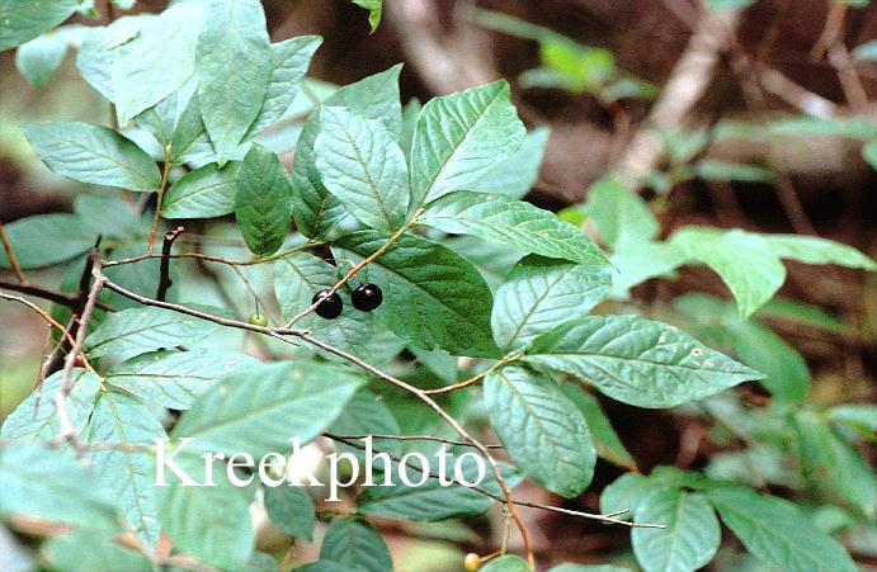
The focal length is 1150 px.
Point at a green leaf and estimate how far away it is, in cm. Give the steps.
Position in the image: (639, 359)
Opposite edges: (534, 341), (760, 377)
Span in pixels = √((760 − 534)² + (377 − 341)²) = 229 px
Actual span ≈ 6.9 cm
Distance from the camera = focal length × actual span / span in pixels = 1150 × 6.9 / 229 = 34.7 cm
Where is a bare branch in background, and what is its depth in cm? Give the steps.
Position in the image: (679, 93)
Opposite edges: (625, 182), (730, 10)
Span in pixels = √((730 − 625)² + (182 − 10)²) = 202 px
Actual span ≈ 17.8 cm
Distance from the camera = focal length × actual span / span in pixels = 1150 × 17.8 / 202 = 101.3 cm
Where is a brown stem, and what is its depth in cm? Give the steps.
Position in the image: (72, 360)
Opposite edges: (62, 442), (95, 254)
Span in pixels = √((95 − 62)² + (442 − 254)²) = 191 px
Actual span ≈ 5.0 cm
Distance from the camera = focal length × actual span / span in pixels = 1150 × 5.0 / 191 = 30.1 cm
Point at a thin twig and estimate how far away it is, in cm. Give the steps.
Position in the image: (354, 360)
Opposite edges: (95, 269), (526, 528)
Span in pixels = √((526 − 95)² + (528 − 269)²) = 503 px
Actual span ≈ 15.6 cm
Distance from the camera = focal length × actual span / span in pixels = 1150 × 15.6 / 503 = 35.7 cm
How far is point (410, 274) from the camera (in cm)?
37.3
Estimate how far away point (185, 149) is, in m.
0.40
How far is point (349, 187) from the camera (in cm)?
36.4
